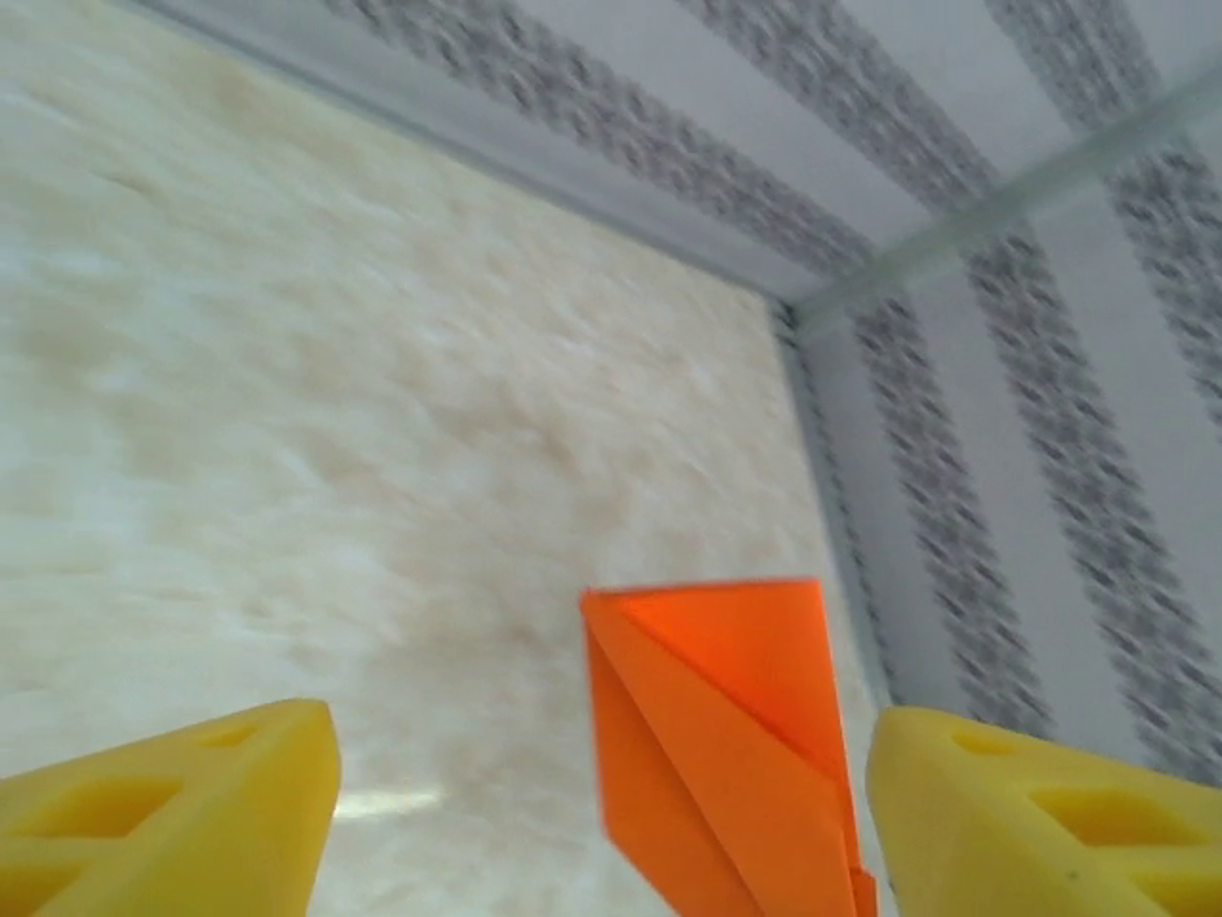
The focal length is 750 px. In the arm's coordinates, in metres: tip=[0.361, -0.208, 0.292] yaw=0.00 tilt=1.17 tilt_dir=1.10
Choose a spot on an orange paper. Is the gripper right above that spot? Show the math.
Orange paper: pixel (718, 740)
Going straight down, the gripper lands at: (23, 823)
Offset right in the image ≈ 0.130 m
Offset up in the image ≈ 0.023 m
Image right, in the arm's axes = (cos(yaw), sin(yaw)) = (cos(0.00), sin(0.00)) = (1.000, 0.000)
Image up, in the arm's axes = (-sin(yaw), cos(yaw)) = (0.000, 1.000)
Move = offset right × image right + offset up × image up = 0.130 × (1.000, 0.000) + 0.023 × (0.000, 1.000) = (0.130, 0.023) m
Goal = tip + move = (0.361, -0.208) + (0.130, 0.023) = (0.491, -0.185) m
Distance to move = √(0.130² + 0.023²) = 0.132 m
Lined up (within 0.02 m)? 0.132 ≥ 0.02, so no
